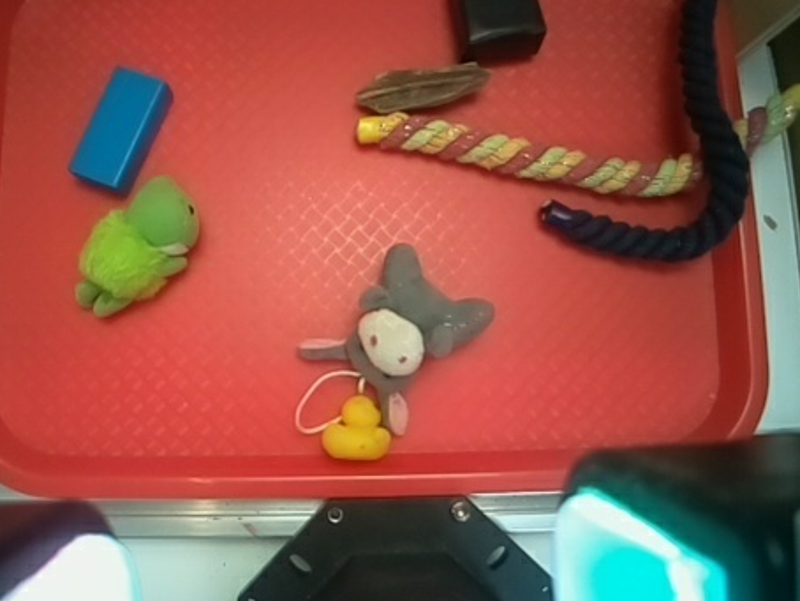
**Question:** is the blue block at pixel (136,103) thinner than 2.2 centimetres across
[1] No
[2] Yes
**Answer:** 1

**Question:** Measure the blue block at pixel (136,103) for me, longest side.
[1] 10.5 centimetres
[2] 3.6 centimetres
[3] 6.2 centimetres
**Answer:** 3

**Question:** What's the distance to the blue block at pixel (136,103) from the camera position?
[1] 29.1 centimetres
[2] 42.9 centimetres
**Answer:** 1

